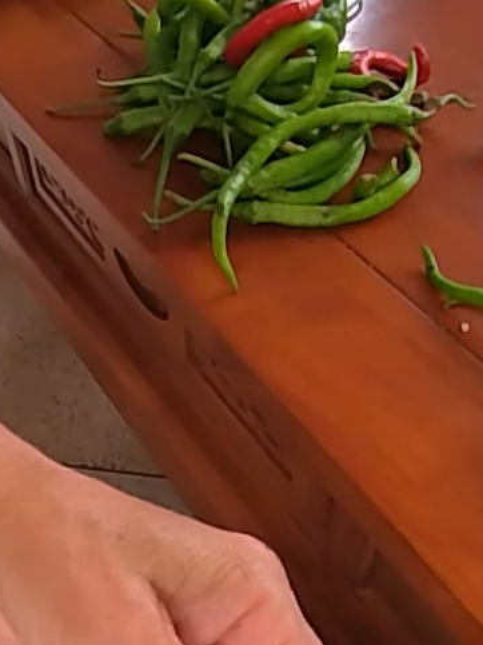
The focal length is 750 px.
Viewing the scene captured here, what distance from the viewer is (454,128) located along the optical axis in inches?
18.02

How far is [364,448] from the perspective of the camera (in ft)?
0.995

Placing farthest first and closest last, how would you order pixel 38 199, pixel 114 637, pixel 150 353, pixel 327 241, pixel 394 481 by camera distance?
pixel 38 199, pixel 150 353, pixel 327 241, pixel 394 481, pixel 114 637

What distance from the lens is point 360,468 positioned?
29.9 cm

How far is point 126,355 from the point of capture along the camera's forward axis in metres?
0.623

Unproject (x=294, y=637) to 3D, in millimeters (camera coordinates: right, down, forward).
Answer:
(13, 81, 191)

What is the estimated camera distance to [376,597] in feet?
1.435

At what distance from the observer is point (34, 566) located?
18.2 cm

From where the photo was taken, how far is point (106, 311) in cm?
62.5

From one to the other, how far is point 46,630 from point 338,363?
0.188m

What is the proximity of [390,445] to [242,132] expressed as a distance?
198 millimetres

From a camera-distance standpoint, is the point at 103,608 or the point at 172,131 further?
the point at 172,131

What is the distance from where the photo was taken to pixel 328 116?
39.5 centimetres

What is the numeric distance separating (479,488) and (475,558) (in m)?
0.031

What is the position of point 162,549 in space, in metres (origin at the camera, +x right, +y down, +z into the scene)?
(-0.020, 0.058, 0.190)

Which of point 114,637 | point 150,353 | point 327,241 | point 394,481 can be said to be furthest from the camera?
point 150,353

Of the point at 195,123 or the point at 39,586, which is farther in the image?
the point at 195,123

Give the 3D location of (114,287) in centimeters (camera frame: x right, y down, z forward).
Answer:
(-10.0, -2.7, 58.6)

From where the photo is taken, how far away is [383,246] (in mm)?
384

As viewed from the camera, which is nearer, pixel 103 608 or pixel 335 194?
pixel 103 608

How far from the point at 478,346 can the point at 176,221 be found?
15.9cm

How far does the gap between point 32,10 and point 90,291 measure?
8.73 inches

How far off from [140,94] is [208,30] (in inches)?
2.50
